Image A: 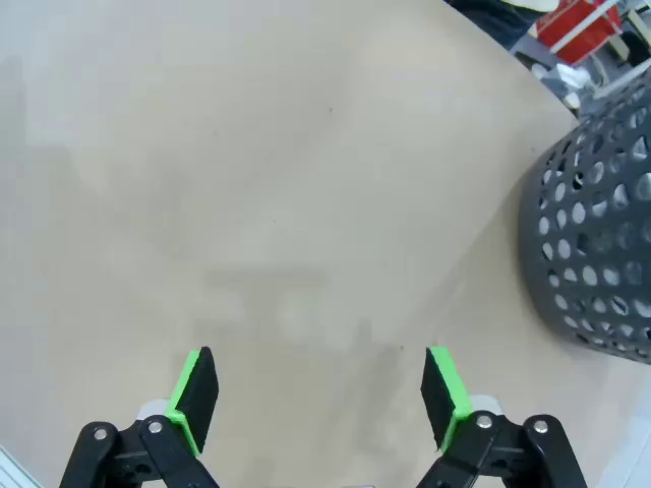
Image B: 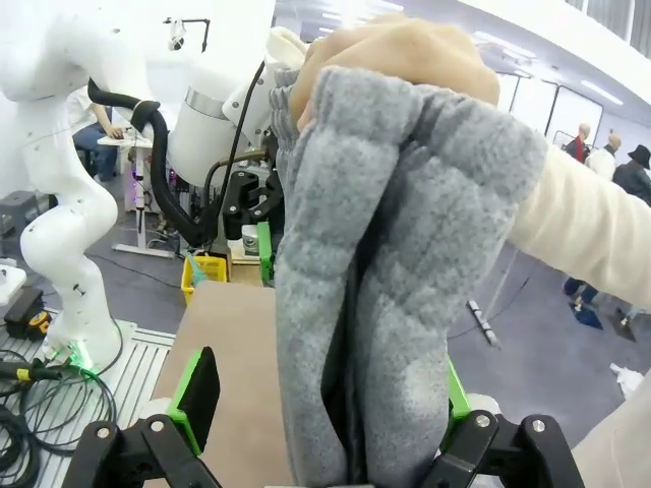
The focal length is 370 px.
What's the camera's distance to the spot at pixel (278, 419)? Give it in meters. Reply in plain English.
It's roughly 0.589 metres from the lens.
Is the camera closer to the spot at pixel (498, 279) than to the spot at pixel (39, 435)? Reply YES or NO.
NO
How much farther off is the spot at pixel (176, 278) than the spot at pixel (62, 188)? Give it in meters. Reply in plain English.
Estimated 1.724 metres.
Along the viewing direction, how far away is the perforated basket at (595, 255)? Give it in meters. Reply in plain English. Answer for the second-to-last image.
0.191 metres.
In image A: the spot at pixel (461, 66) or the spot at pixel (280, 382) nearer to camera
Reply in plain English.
I'd say the spot at pixel (280, 382).
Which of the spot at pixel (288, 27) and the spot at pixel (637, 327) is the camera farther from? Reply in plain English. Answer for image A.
The spot at pixel (288, 27), I'd say.
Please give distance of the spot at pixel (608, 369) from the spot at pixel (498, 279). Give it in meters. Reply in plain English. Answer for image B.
Straight line: 1.309 metres.
